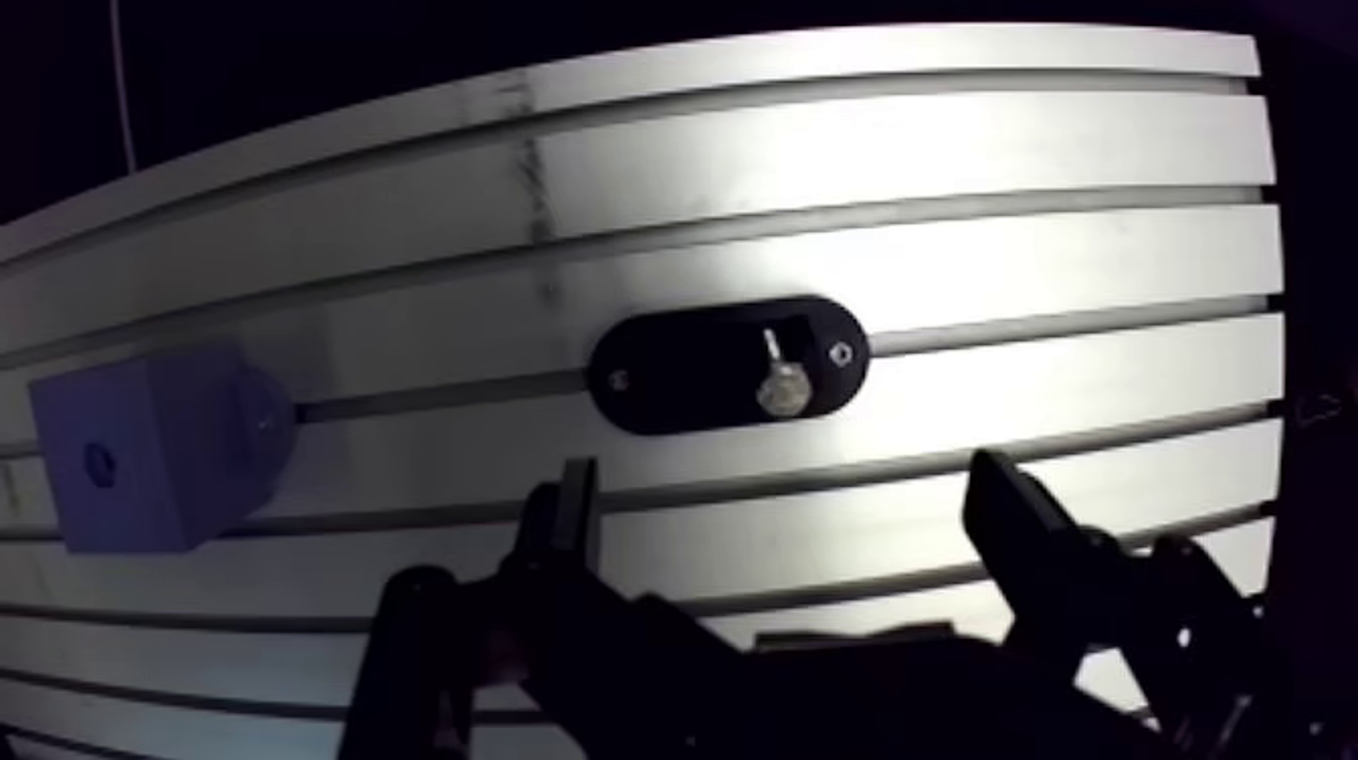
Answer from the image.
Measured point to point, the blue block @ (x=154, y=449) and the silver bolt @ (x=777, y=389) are 223 millimetres apart.
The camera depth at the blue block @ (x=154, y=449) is 243 millimetres.
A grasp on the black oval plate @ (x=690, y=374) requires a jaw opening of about 44 millimetres.
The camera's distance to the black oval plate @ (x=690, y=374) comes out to 275 millimetres.
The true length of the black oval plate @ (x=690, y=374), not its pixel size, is 106 millimetres.
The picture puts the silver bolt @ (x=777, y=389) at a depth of 240 millimetres.
